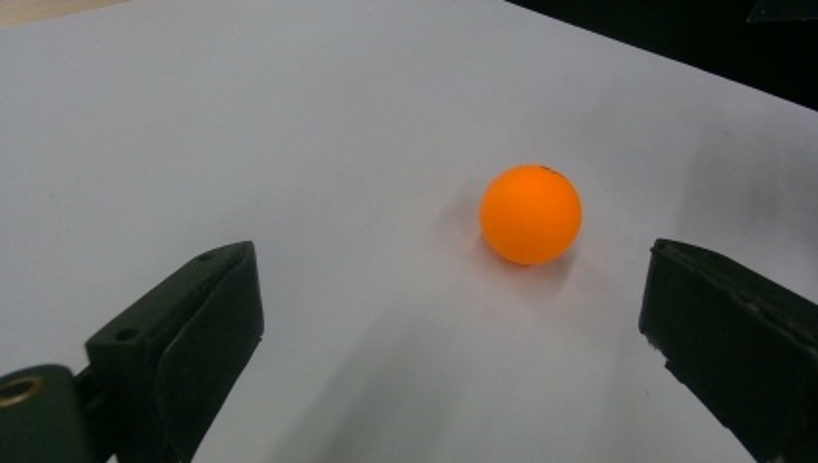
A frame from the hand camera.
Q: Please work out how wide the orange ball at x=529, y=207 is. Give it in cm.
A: 3.8
